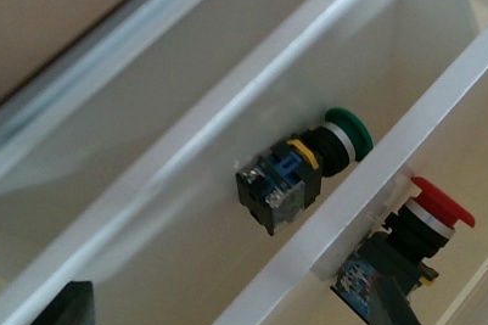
For someone standing in front of the camera and facing it, is the red-capped button at (424, 216) to their left or right?
left
To make the green-capped button at (303, 171)'s bounding box enclose the red-capped button at (424, 216) as well, do you extend it on the left or right side?
right
